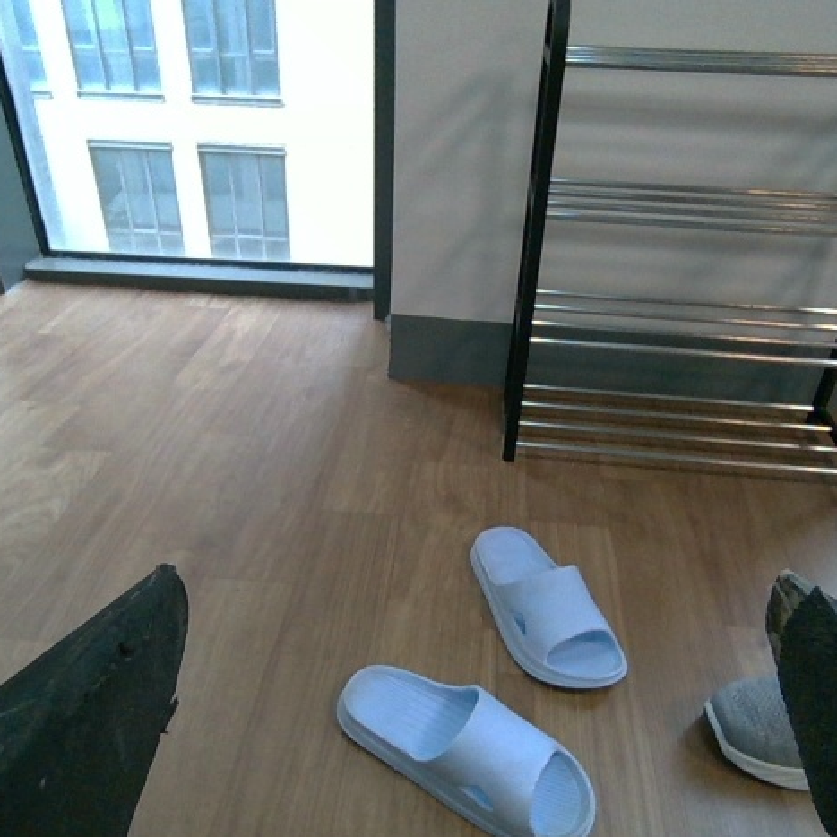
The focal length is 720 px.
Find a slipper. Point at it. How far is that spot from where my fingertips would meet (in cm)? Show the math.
Where the fingertips would meet: pixel (468, 589), depth: about 10.2 cm
Slipper: pixel (497, 769), depth: about 55.1 cm
Ahead = object depth - fingertip depth = 55.1 - 10.2 = 44.9 cm
Right of the fingertips: about 6.2 cm
Down from the fingertips: about 23.5 cm
Straight-line distance = sqrt(ahead^2 + right^2 + down^2) = sqrt(44.9^2 + 6.2^2 + 23.5^2) = 51.1 cm
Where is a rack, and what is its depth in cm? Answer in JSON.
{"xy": [762, 438], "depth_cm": 101.6}
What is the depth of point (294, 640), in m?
0.731
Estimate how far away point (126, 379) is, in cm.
120.9
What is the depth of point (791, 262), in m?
0.938
